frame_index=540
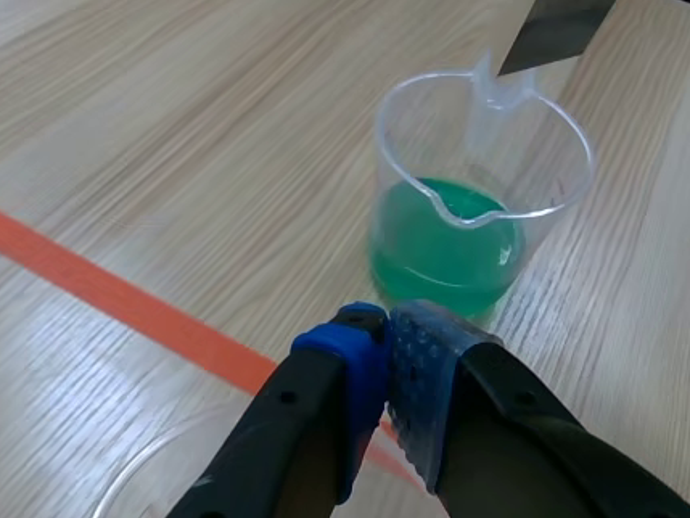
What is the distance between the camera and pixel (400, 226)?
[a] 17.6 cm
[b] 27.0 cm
b
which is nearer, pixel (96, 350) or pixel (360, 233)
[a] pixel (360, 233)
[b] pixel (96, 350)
b
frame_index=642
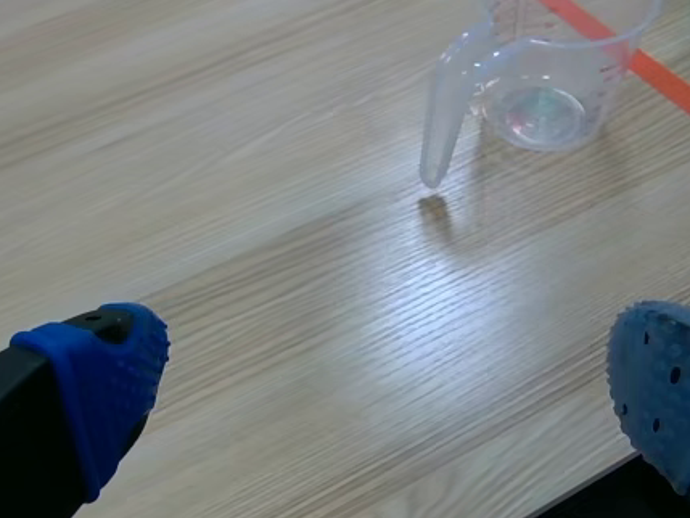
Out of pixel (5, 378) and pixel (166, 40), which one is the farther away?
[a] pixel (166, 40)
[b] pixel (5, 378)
a
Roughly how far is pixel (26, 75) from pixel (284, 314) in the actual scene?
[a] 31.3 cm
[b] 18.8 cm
a
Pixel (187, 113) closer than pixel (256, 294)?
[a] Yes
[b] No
b
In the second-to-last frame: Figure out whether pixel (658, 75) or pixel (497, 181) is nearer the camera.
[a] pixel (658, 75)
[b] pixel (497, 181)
b
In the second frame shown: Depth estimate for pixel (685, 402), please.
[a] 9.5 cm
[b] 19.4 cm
a
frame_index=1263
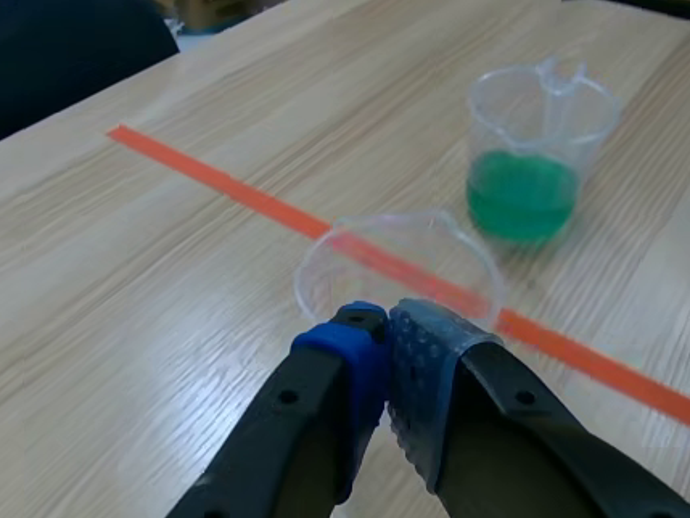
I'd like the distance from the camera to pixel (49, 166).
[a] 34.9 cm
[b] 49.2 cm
b
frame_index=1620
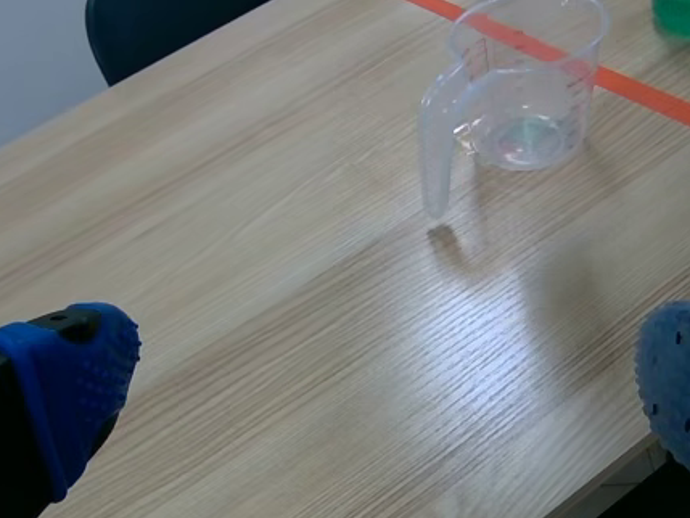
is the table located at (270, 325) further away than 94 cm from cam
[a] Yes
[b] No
b
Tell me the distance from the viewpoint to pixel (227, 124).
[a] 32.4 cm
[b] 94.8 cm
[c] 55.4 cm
c
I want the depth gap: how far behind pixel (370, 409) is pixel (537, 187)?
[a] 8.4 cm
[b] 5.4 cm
a
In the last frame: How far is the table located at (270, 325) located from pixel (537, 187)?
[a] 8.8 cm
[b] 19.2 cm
b
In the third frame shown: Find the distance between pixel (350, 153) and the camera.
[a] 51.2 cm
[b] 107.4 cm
a
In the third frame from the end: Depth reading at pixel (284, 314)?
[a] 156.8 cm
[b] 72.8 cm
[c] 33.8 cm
c
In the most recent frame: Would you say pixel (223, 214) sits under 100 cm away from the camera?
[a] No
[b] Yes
b
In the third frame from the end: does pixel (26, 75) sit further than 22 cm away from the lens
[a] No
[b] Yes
b
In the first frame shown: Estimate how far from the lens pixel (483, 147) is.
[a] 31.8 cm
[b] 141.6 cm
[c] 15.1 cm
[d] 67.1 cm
a
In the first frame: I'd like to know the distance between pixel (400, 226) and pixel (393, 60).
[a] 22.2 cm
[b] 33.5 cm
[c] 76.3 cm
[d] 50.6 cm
a
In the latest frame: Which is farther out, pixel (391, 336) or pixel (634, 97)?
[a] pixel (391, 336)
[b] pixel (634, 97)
b
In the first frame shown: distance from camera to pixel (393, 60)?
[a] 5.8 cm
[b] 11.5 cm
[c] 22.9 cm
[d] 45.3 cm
d
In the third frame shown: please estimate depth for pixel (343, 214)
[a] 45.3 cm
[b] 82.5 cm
a
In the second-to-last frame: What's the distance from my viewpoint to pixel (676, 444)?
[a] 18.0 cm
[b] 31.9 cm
b
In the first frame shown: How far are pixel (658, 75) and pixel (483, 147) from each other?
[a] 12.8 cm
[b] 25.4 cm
b
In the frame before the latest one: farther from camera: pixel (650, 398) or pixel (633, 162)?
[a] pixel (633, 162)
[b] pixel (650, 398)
a
